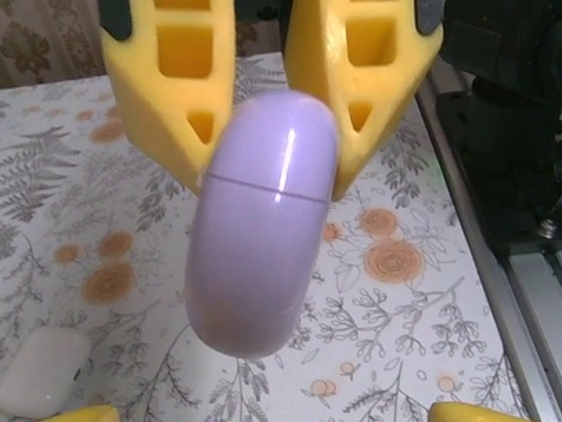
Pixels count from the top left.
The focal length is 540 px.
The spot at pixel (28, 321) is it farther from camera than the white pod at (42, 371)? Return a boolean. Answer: true
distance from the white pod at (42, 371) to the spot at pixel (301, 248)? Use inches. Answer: 11 inches
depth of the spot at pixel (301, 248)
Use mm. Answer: 82 millimeters
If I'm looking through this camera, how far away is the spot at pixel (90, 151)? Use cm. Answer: 53 centimeters
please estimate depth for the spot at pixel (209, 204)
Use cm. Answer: 8 centimeters
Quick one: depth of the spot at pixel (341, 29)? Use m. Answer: 0.11 meters
